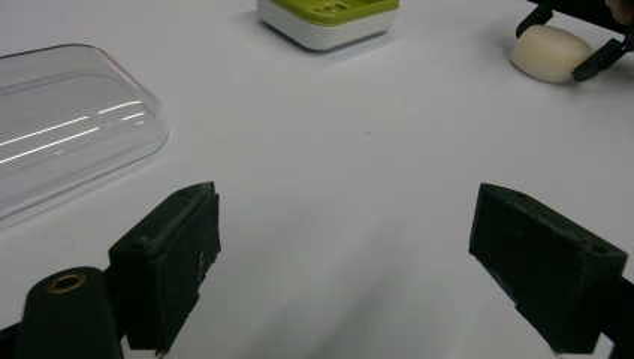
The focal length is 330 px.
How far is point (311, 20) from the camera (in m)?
0.276
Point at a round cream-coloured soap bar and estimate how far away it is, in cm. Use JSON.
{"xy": [551, 51], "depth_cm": 32.3}
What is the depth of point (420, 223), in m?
0.189
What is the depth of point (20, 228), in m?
0.149
